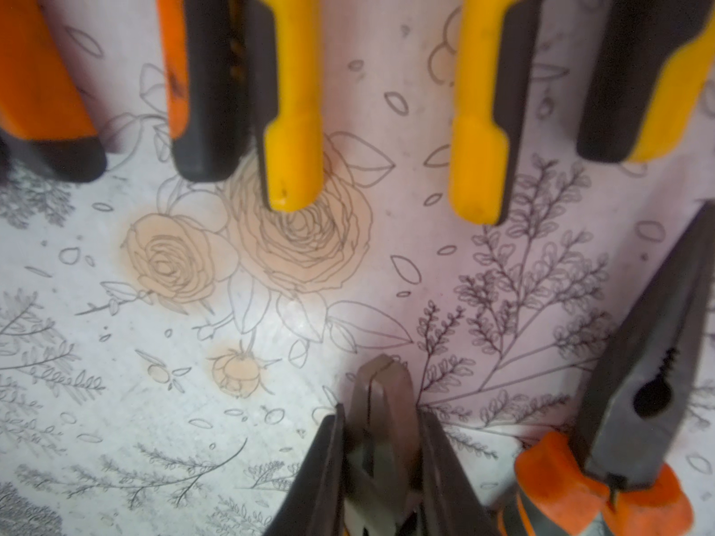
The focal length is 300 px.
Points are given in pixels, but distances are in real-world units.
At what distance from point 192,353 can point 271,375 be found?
27 mm

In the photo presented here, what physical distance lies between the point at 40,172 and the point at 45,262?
44mm

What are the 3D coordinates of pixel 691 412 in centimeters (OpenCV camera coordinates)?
(9.8, 4.0, 8.2)

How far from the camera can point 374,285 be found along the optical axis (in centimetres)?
8.3

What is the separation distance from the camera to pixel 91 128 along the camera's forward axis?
0.242 ft

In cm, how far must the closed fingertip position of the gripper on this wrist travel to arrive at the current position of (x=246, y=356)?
4.8

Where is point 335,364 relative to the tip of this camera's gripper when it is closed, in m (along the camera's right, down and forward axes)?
(-0.014, -0.021, 0.000)

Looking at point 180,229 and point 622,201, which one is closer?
point 622,201

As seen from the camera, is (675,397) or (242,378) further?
(242,378)

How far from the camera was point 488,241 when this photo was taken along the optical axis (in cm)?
7.3

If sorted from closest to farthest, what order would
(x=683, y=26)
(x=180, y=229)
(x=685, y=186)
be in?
(x=683, y=26)
(x=685, y=186)
(x=180, y=229)

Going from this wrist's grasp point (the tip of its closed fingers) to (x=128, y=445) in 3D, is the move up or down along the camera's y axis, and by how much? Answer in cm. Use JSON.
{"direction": "down", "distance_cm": 1.9}

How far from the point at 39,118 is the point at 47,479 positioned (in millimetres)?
168

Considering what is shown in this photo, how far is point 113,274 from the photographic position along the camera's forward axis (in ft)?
0.32

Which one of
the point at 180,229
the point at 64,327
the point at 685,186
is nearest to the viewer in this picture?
the point at 685,186

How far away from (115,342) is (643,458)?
0.16 m

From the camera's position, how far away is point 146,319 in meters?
0.10

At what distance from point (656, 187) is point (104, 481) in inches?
8.88

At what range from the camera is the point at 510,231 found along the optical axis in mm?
71

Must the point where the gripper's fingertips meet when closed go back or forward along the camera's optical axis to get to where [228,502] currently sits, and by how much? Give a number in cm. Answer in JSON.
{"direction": "forward", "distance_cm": 4.2}

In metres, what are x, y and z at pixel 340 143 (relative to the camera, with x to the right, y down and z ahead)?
(-0.004, -0.027, 0.070)

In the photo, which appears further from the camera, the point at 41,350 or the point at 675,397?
the point at 41,350

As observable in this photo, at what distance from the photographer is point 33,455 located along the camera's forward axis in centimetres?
14.5

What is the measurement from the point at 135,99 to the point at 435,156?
0.07 metres

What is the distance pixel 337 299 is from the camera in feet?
0.28

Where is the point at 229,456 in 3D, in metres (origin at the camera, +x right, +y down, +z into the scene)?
(-0.050, 0.069, 0.124)

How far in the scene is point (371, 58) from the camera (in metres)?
0.06
